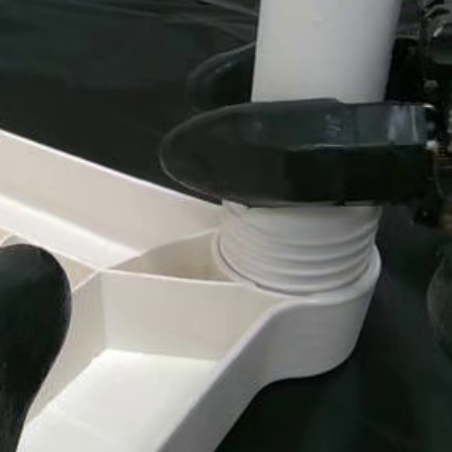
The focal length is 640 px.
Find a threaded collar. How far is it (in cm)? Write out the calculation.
Location: (301, 249)
Opposite edges: (213, 249), (377, 251)
Size in the image = √((377 - 213)² + (251 - 249)²) = 164 px
Actual size ≈ 4.9 cm
Depth = focal length × actual size / size in the image = 640 × 4.9 / 164 = 19.1 cm
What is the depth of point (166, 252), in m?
0.21
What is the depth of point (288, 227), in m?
0.17
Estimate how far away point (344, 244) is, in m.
0.18
